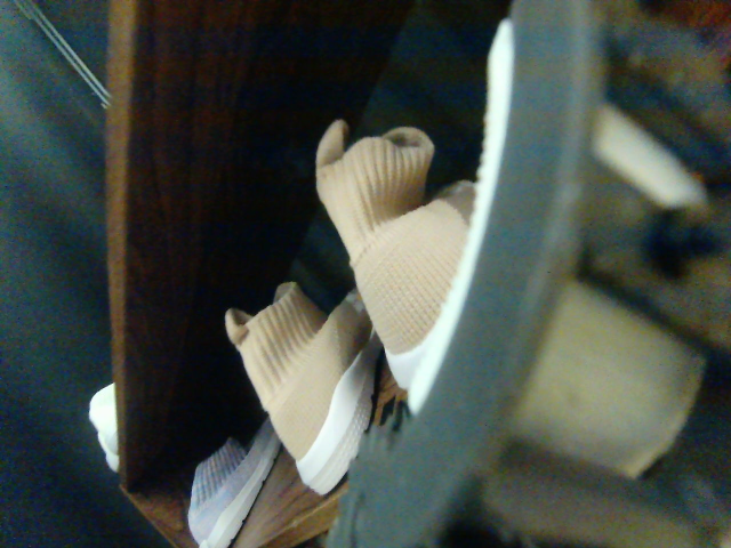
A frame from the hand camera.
Q1. Is distance camera to the spot at [194, 516] smaller than 0.17 meters?
A1. No.

Q2. Is distance camera to the spot at [291, 381] smaller than 0.07 meters?
A2. No.

Q3. Is distance camera to the spot at [292, 337] smaller than 0.21 meters?
A3. Yes.

